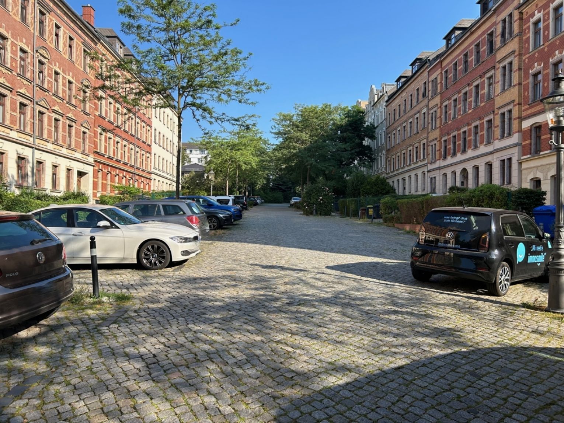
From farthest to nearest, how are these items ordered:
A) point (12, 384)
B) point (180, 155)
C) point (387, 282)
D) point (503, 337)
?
point (180, 155)
point (387, 282)
point (503, 337)
point (12, 384)

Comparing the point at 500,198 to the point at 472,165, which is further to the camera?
the point at 472,165

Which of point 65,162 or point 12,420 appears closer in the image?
point 12,420

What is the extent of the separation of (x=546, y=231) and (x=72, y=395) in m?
13.5

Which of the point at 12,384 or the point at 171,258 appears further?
the point at 171,258

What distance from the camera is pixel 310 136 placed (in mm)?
57312

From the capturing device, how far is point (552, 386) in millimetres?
3867

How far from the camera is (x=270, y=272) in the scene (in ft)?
31.5

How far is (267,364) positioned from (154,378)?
42.8 inches

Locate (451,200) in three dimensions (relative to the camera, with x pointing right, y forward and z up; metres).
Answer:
(6.99, 17.69, 0.46)

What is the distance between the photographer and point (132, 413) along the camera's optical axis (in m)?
3.30

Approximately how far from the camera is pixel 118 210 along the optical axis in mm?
10367

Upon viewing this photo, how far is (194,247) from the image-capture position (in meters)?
10.4

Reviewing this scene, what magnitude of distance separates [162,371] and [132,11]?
1788cm

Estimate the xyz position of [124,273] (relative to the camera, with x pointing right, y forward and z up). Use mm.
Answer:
(-3452, 9414, -1353)

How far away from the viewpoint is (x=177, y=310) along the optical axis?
20.8ft

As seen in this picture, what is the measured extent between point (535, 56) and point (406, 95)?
1080 inches

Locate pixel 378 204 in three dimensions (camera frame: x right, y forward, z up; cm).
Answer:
(711, 3172, 50)

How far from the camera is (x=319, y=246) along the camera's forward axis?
1491 cm

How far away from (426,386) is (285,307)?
9.74 feet

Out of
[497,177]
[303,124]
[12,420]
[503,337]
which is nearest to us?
[12,420]

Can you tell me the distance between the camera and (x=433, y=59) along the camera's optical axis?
4388 cm

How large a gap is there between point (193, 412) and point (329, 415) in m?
1.05
